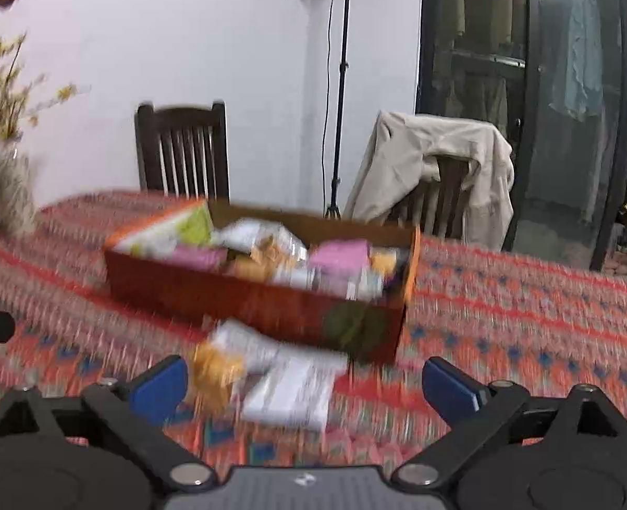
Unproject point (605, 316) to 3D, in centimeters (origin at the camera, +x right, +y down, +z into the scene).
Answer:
(40.9, 8.1, 42.4)

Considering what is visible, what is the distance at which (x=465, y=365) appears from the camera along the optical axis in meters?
0.332

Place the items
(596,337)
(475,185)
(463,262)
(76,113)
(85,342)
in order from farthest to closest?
(475,185)
(76,113)
(463,262)
(596,337)
(85,342)

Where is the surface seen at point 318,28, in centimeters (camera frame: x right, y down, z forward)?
(2.9, -118.1, 177.8)

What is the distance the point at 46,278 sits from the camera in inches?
16.97

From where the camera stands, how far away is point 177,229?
0.480 metres

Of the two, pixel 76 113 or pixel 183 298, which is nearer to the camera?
pixel 183 298

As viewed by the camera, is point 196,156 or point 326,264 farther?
point 196,156

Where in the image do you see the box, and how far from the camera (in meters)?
(254,297), 0.337 meters

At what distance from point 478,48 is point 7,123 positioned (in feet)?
7.476

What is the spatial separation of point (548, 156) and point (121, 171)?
231.1cm

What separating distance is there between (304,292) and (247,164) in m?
1.345

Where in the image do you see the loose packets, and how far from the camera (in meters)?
(287,383), 0.287 meters

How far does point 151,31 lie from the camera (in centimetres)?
90.6

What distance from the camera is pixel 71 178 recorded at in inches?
31.32

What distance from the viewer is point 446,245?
643 mm

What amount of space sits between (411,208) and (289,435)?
1.163m

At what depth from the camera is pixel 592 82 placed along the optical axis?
176.3 cm

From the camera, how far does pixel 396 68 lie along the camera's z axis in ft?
5.708
